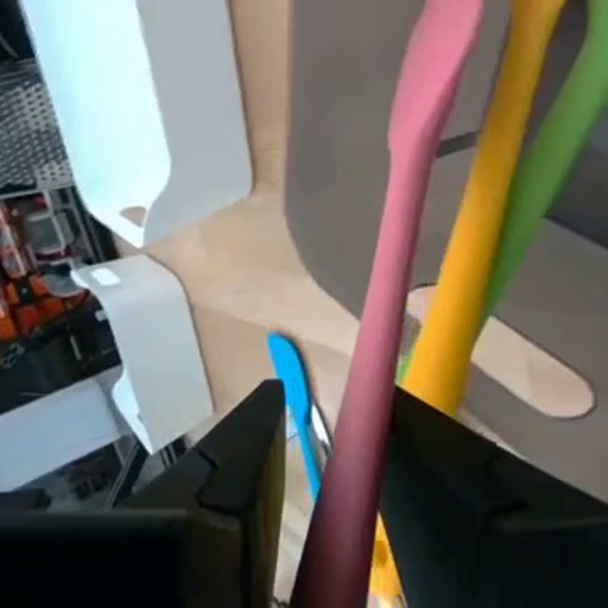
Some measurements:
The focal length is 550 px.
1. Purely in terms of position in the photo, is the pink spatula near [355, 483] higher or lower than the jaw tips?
lower
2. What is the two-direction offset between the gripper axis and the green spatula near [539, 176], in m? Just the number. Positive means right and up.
[+0.049, +0.041]
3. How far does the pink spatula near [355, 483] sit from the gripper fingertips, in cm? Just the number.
3.3
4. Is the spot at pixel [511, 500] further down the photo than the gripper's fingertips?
yes
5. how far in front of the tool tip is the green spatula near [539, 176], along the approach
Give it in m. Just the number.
0.026
